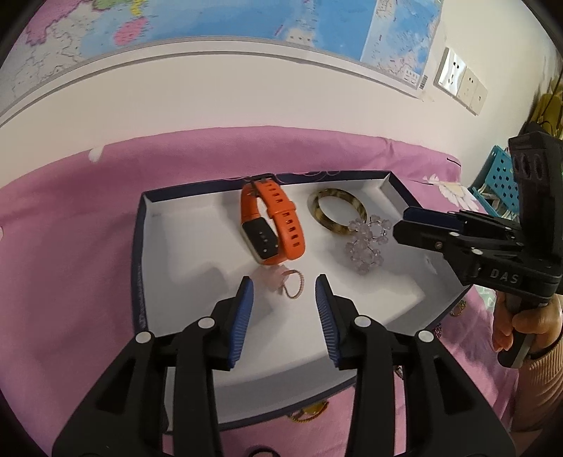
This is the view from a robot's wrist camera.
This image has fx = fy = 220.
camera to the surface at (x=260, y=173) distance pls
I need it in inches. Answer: approximately 10.8 inches
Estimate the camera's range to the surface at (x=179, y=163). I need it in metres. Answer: approximately 0.224 metres
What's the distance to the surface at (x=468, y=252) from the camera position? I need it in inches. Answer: approximately 4.0 inches
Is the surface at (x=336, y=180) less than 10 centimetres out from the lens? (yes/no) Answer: no
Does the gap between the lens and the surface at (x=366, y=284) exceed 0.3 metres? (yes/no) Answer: no
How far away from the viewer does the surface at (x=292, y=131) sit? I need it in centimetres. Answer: approximately 26.3 centimetres
